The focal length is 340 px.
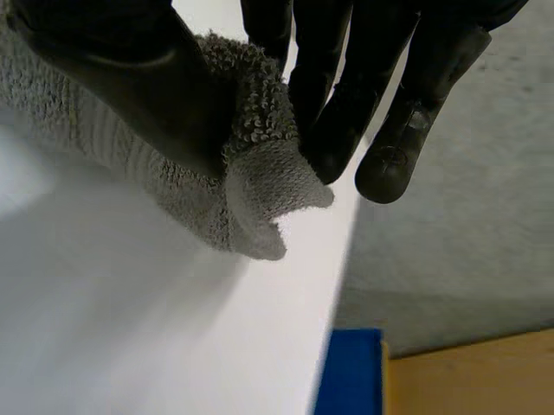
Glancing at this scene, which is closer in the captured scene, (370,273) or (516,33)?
(516,33)

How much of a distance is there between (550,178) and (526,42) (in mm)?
234

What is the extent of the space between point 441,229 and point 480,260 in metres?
0.110

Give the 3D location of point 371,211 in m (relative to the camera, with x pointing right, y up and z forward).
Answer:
(0.206, -0.014, 0.718)

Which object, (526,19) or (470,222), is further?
(470,222)

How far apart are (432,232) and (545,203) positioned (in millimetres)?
195

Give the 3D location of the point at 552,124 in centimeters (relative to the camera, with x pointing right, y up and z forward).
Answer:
(44.2, 12.7, 53.5)

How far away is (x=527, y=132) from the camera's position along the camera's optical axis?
55.1 cm

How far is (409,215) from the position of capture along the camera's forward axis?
696 mm

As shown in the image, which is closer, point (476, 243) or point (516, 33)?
point (516, 33)

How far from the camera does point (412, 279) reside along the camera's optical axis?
30.68 inches

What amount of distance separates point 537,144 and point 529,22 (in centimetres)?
19.1

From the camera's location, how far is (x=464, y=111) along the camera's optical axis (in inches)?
22.20

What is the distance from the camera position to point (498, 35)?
1.634 feet

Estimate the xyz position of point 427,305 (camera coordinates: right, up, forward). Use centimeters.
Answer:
(36.4, -24.1, 80.6)

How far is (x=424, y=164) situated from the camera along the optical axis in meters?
0.632

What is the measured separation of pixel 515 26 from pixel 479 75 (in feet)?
0.244

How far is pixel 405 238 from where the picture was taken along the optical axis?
28.62 inches

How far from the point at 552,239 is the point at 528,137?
0.716 feet

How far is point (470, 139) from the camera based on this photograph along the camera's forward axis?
1.915 ft

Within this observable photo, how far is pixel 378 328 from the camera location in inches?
35.37
